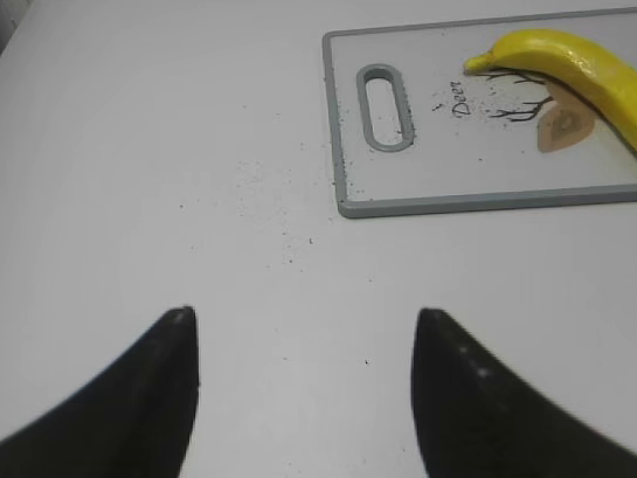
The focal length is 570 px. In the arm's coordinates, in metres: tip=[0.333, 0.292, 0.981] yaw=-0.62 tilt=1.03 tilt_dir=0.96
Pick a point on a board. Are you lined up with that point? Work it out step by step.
Board: at (442, 200)
Where the gripper would land if lowered vertically: below the image
Gap right in the image ≈ 0.100 m
Gap up in the image ≈ 0.211 m
Image right, in the arm's axes = (cos(yaw), sin(yaw)) = (cos(-0.62), sin(-0.62)) = (0.814, -0.581)
Image up, in the arm's axes = (-sin(yaw), cos(yaw)) = (0.581, 0.814)
Move = gap right × image right + gap up × image up = 0.100 × (0.814, -0.581) + 0.211 × (0.581, 0.814) = (0.204, 0.114) m
Target = tip + move = (0.333, 0.292) + (0.204, 0.114) = (0.537, 0.406) m
Distance to move = √(0.204² + 0.114²) = 0.234 m
Lined up (within 0.02 m)? 0.234 ≥ 0.02, so no
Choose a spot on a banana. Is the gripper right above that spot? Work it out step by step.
Banana: at (582, 69)
Where the gripper would land if lowered vertically: below the image
Gap right in the image ≈ 0.223 m
Gap up in the image ≈ 0.324 m
Image right, in the arm's axes = (cos(yaw), sin(yaw)) = (cos(-0.62), sin(-0.62)) = (0.814, -0.581)
Image up, in the arm's axes = (-sin(yaw), cos(yaw)) = (0.581, 0.814)
Move = gap right × image right + gap up × image up = 0.223 × (0.814, -0.581) + 0.324 × (0.581, 0.814) = (0.370, 0.134) m
Target = tip + move = (0.333, 0.292) + (0.370, 0.134) = (0.703, 0.426) m
Distance to move = √(0.370² + 0.134²) = 0.394 m
Lined up (within 0.02 m)? 0.394 ≥ 0.02, so no
